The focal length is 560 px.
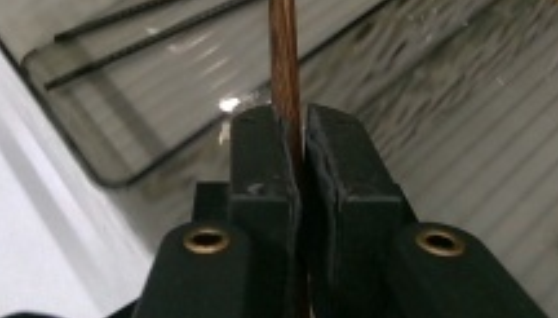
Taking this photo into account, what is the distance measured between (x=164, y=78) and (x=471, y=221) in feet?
0.53

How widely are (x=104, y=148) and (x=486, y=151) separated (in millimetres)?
179

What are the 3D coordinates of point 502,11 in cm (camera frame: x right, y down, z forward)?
(8.7, -5.8, 22.2)

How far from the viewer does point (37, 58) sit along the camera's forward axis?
0.30 meters

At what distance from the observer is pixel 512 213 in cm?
24.8

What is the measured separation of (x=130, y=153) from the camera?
10.58 inches

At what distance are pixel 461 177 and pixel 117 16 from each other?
19.8cm

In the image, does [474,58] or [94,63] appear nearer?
[474,58]

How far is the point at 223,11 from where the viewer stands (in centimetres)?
30.5

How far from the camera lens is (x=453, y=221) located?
0.25 meters

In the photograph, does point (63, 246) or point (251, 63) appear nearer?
point (63, 246)

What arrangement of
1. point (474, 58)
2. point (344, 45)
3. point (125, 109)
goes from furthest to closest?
point (125, 109) > point (474, 58) > point (344, 45)

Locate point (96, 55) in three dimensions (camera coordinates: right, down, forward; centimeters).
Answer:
(-10.0, -5.7, 29.7)

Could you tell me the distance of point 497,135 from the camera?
266 millimetres

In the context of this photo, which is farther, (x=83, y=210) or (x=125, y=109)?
(x=125, y=109)

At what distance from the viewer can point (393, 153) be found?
0.26 m

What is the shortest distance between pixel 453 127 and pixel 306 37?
88 millimetres

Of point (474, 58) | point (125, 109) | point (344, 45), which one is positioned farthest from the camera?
point (125, 109)

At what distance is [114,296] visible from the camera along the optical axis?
238 mm

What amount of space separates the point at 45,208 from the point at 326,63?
0.489 ft

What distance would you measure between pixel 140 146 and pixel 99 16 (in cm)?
9.2

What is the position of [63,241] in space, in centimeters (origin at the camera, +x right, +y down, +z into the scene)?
(-9.8, 3.7, 25.0)

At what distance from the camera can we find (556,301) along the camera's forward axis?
0.758 ft
